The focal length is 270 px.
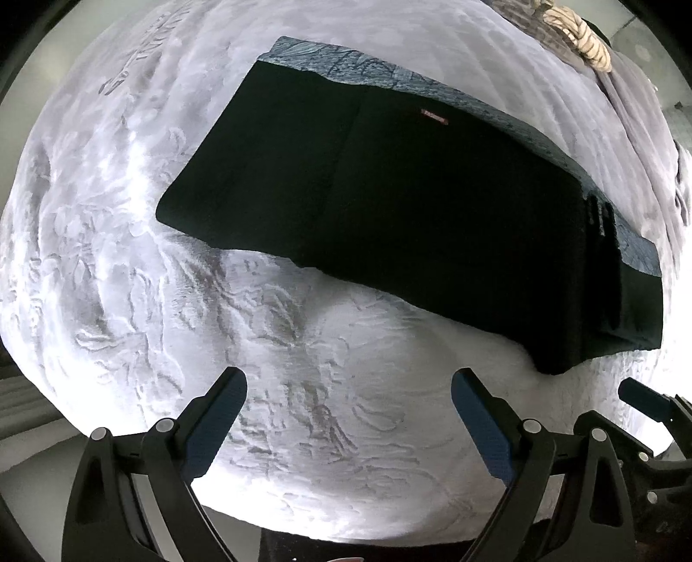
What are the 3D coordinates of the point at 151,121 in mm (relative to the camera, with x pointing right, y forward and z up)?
(-219, 190, 191)

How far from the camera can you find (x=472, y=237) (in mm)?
191

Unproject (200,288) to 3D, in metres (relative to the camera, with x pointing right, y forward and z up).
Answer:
(-0.112, 0.181, 0.002)

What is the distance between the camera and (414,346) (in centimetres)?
19.3

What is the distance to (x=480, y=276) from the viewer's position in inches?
7.65

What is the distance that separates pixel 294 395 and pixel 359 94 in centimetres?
25.9

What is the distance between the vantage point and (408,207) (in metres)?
0.189

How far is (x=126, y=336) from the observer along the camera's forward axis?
167mm

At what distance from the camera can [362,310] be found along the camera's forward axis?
0.193 m

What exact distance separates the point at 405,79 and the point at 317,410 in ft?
1.012

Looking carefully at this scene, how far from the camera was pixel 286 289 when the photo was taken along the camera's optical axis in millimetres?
190

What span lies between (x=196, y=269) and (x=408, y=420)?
7.82 inches

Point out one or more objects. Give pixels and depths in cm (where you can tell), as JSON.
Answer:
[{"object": "white textured bedspread", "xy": [302, 346], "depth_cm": 18.7}, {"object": "rumpled grey blanket", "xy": [639, 113]}]

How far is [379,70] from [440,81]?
0.076m

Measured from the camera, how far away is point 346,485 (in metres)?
0.170
